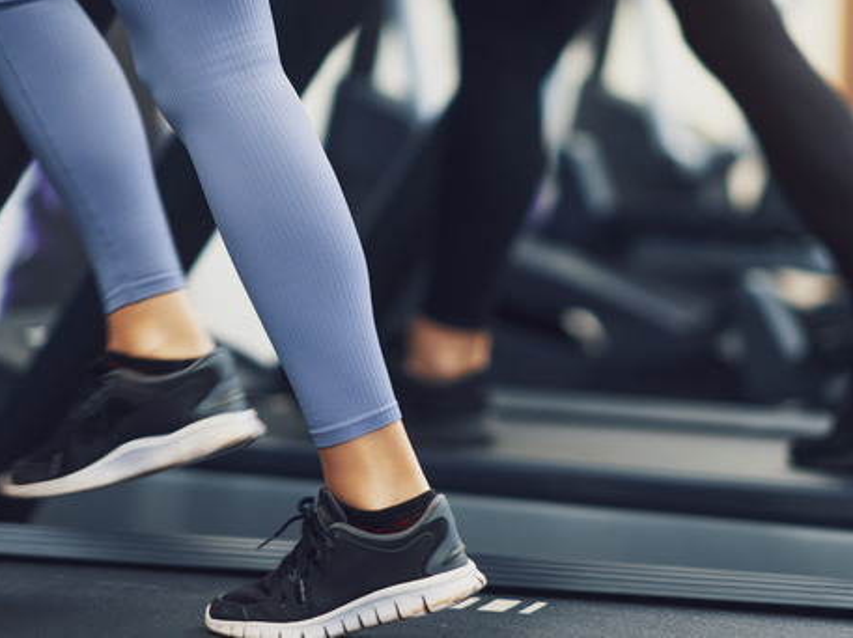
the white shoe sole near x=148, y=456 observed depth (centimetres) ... 203.4
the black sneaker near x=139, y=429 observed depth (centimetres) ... 204.3
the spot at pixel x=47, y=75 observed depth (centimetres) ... 211.0
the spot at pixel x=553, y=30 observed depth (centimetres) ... 273.3
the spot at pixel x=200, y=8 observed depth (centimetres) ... 189.5
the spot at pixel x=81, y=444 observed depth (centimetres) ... 206.2
